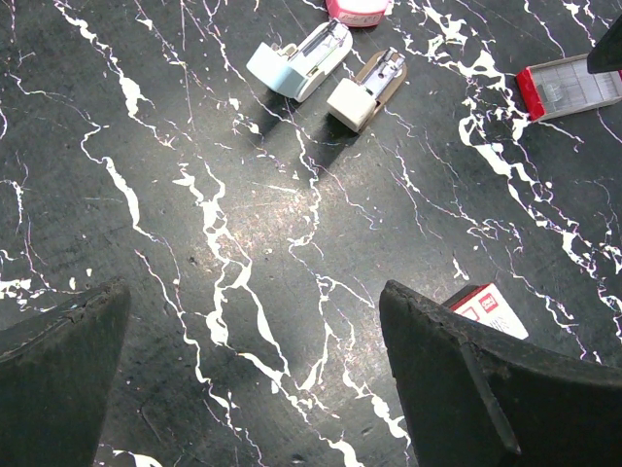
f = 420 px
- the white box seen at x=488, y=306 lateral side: right
